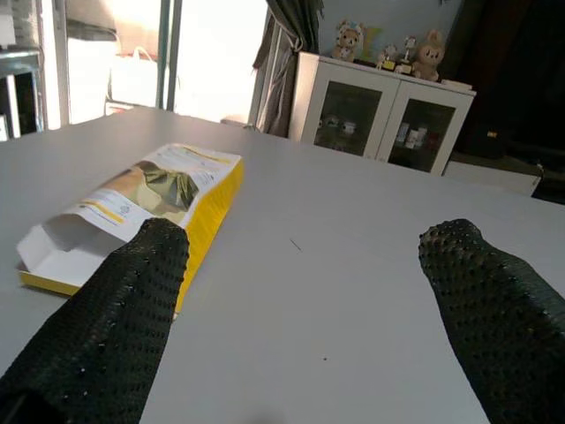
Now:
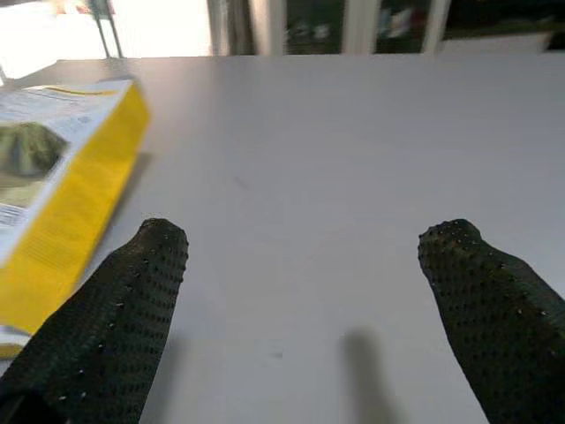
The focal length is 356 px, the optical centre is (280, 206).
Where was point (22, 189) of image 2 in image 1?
[174, 214]
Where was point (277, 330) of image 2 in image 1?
[329, 345]
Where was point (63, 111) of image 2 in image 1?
[195, 166]
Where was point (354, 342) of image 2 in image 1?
[377, 362]
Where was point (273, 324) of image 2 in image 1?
[326, 340]
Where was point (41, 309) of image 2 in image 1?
hidden
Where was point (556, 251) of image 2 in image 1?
hidden
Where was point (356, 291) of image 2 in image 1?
[379, 333]
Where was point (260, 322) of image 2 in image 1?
[319, 337]
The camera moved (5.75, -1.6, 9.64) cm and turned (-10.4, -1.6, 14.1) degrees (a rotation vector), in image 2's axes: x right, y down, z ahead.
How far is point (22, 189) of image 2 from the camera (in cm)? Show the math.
Match in image 1: (174, 214)
Lens distortion: small
Without the rotation = (174, 214) rotated by (10.4, 1.6, -14.1) degrees = (181, 174)
Disparity in x = 181 - 22 = 159 px
Pixels from centre = 181 - 280 = -99 px
Depth = (focal length × move right - pixels from centre × move ahead) / disparity = (356 × 5.75 - (-99) × 9.64) / 159 = (2047 - (-954.36)) / 159 = 3001.36 / 159 = 18.9 cm
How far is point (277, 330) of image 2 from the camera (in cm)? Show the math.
Match in image 1: (329, 345)
Lens distortion: small
Without the rotation = (329, 345) rotated by (10.4, 1.6, -14.1) degrees = (360, 260)
Disparity in x = 360 - 277 = 83 px
Pixels from centre = 360 - 280 = 80 px
Depth = (focal length × move right - pixels from centre × move ahead) / disparity = (356 × 5.75 - 80 × 9.64) / 83 = (2047 - 771.2) / 83 = 1275.8 / 83 = 15.4 cm
